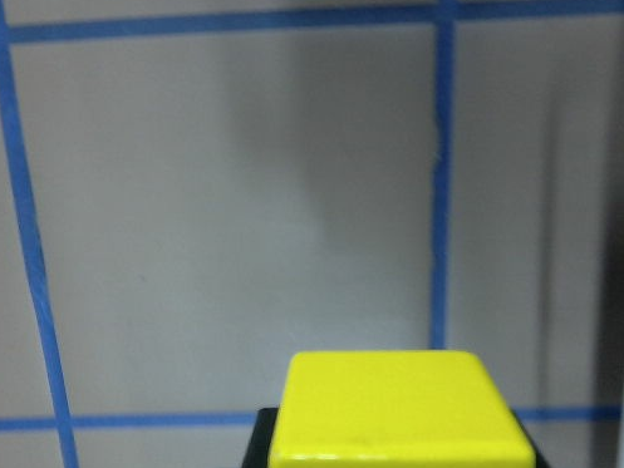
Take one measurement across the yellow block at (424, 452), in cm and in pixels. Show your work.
Actual size ~ 5.0 cm
Opposite edges: (270, 452), (534, 452)
Size in the image = 534 - 270 = 264 px
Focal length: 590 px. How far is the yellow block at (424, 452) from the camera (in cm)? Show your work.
Distance from the camera = focal length * actual size / size in the image = 590 * 5.0 / 264 = 11.2 cm
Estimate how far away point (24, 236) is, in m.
0.34
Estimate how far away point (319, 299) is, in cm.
34.7
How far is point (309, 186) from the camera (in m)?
0.33
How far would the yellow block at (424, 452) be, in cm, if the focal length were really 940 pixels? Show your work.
Distance from the camera = focal length * actual size / size in the image = 940 * 5.0 / 264 = 17.8 cm
